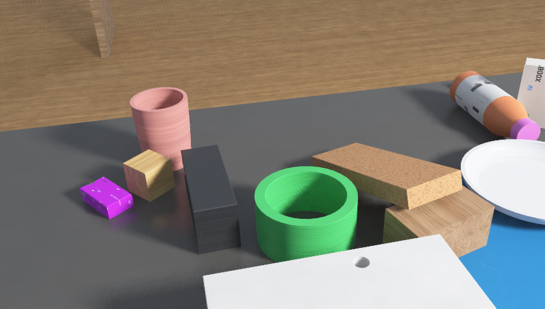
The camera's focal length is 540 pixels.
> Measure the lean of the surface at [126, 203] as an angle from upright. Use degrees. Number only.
0
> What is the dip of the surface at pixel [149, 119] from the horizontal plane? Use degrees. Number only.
89
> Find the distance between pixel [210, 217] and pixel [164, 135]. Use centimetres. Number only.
15.4
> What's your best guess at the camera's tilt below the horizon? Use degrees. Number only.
31
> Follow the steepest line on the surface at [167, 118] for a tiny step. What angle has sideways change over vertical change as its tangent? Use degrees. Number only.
1
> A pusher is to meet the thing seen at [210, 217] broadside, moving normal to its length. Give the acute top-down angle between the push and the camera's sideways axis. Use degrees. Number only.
13
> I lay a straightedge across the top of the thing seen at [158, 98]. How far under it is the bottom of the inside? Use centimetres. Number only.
7.4
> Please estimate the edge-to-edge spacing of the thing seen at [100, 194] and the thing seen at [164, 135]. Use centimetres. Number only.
5.4
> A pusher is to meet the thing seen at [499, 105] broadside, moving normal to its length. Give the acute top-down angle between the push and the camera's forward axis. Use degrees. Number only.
77
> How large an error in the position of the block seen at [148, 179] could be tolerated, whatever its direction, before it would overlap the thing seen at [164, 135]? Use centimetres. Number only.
0.7
